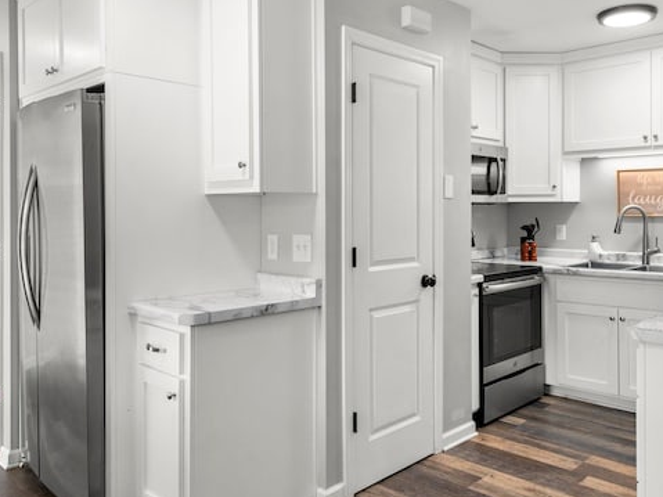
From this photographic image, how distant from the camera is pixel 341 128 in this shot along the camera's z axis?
2718 millimetres

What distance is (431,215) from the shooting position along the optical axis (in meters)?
3.19

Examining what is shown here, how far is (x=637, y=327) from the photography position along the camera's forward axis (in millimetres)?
1695

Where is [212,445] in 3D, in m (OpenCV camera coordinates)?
(-0.45, 0.75, 2.38)

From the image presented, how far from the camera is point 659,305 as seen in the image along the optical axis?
143 inches

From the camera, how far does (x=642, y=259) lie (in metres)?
4.15

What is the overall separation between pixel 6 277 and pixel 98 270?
1110mm

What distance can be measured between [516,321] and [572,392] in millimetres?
711

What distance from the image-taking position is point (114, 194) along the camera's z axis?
2.52 metres

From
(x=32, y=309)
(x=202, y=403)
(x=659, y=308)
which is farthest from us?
(x=659, y=308)

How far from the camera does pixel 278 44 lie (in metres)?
2.54

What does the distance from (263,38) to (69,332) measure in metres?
1.46

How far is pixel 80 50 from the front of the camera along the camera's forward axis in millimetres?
2659

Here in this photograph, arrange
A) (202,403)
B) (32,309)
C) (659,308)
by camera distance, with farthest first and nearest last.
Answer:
(659,308) → (32,309) → (202,403)

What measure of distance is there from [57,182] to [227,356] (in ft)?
3.48

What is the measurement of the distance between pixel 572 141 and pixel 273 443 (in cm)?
306

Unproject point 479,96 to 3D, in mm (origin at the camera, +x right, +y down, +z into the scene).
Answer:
(1021, -1049, 4124)

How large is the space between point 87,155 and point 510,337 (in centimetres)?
265

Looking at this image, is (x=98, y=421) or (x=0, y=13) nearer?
(x=98, y=421)

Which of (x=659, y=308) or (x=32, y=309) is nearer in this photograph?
(x=32, y=309)

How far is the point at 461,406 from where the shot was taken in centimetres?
344

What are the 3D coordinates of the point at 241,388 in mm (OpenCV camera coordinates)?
(-355, 556, 2469)

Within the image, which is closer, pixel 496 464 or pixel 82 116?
pixel 82 116
